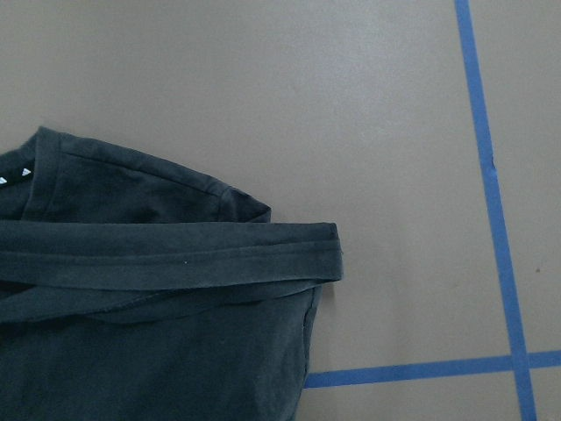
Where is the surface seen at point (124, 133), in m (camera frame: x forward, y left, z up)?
(0.301, 0.117, 0.056)

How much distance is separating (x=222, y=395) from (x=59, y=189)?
0.185 m

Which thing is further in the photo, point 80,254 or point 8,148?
point 8,148

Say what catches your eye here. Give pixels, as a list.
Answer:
- hem band [176, 258]

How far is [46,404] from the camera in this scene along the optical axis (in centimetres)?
26.5

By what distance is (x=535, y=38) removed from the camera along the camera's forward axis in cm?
29.1

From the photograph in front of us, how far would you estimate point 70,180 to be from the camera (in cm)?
29.4

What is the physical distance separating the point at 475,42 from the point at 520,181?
0.347 feet

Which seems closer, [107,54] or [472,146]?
[472,146]

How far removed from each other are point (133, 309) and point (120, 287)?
17 mm

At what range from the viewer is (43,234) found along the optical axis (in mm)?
272

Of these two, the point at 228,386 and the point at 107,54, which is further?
the point at 107,54

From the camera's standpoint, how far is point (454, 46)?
0.964ft

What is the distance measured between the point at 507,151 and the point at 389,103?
3.45 inches

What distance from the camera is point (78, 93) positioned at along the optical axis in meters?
0.307

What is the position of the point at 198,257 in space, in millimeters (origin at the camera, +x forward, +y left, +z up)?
(264, 54, -31)

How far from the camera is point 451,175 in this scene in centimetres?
28.1

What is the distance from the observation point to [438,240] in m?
0.276
